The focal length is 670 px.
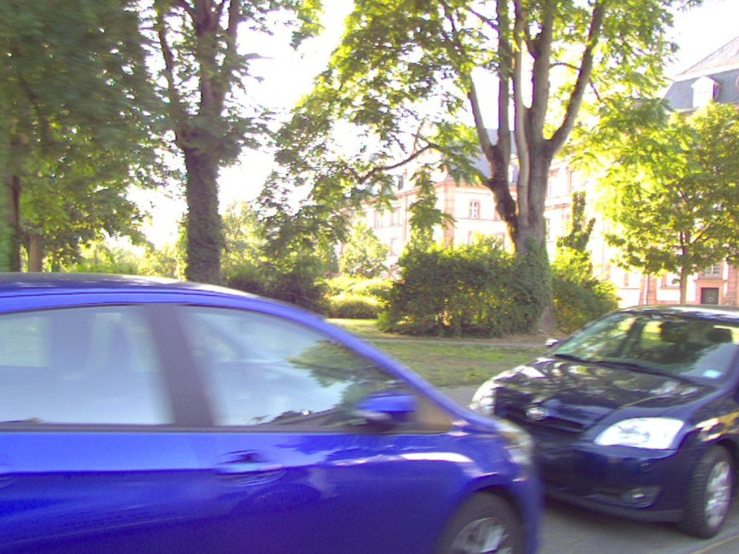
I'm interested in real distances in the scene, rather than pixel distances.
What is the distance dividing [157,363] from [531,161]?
761 inches

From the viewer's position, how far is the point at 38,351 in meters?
3.05

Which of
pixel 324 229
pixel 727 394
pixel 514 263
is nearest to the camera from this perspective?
pixel 727 394

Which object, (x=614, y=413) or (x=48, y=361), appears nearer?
(x=48, y=361)

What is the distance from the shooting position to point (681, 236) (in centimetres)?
3746

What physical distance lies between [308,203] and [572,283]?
8.50m

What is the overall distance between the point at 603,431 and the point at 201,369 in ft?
10.9

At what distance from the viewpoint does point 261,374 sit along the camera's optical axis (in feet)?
10.9

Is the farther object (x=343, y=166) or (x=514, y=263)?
(x=343, y=166)

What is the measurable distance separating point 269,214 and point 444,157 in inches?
215

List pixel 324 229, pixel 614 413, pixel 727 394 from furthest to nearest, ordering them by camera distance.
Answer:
pixel 324 229 > pixel 727 394 > pixel 614 413

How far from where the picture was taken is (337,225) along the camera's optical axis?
72.1 ft

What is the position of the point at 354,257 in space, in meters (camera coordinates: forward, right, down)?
(76.66, -1.97, -2.08)

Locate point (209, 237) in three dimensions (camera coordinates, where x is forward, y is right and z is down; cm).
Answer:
(1616, -394, -92)

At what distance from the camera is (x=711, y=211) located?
35531mm

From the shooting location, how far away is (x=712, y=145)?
3498 centimetres

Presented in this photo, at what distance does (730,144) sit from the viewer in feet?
119

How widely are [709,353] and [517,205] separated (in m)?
13.3

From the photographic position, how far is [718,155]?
34434mm

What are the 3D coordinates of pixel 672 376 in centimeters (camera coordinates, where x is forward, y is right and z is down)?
(513, 210, 68)

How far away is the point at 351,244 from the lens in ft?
254

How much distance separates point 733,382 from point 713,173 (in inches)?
1283

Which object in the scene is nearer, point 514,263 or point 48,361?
point 48,361
